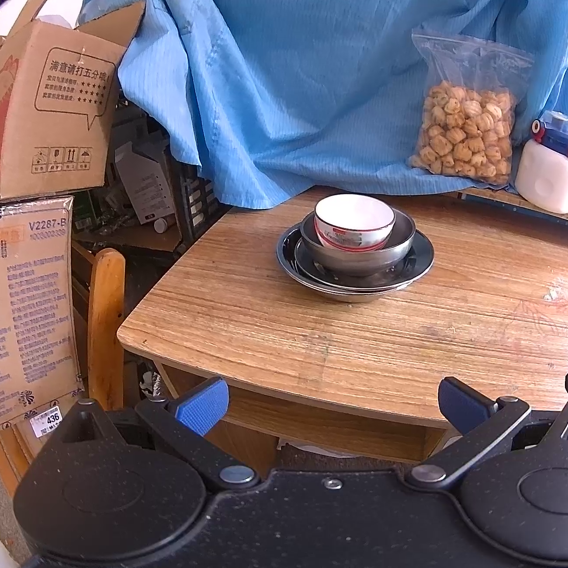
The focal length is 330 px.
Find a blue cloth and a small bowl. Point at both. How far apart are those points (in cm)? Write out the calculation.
Blue cloth: at (282, 97), depth: about 44.2 cm
Small bowl: at (350, 221), depth: about 32.9 cm
Gap across the image: about 25.9 cm
Depth gap = 44.2 - 32.9 = 11.3 cm
Straight-line distance = sqrt(gap across the image^2 + depth gap^2) = sqrt(25.9^2 + 11.3^2) = 28.3 cm
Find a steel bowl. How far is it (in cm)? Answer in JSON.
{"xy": [367, 263], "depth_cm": 31.5}
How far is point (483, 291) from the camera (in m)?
0.37
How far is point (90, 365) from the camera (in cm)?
35.2
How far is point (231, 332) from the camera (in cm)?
30.0
